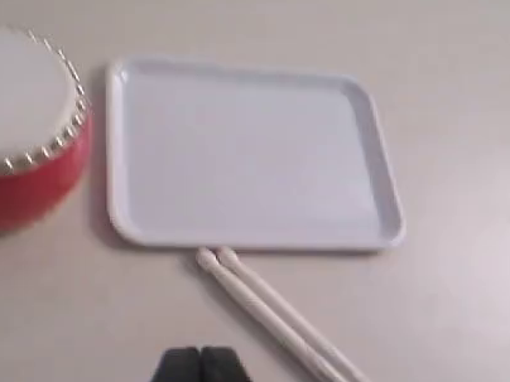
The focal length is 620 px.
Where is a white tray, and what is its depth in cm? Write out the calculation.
Pixel: (239, 158)
Edge pixels: (109, 150), (387, 159)
Apparent span = √((387 - 109)² + (159 - 150)²) = 278 px
Physical span ≈ 25.3 cm
Distance = focal length · physical span / apparent span = 620 · 25.3 / 278 = 56.4 cm
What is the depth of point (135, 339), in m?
0.438
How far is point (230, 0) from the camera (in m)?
0.616
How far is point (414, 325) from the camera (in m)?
0.504
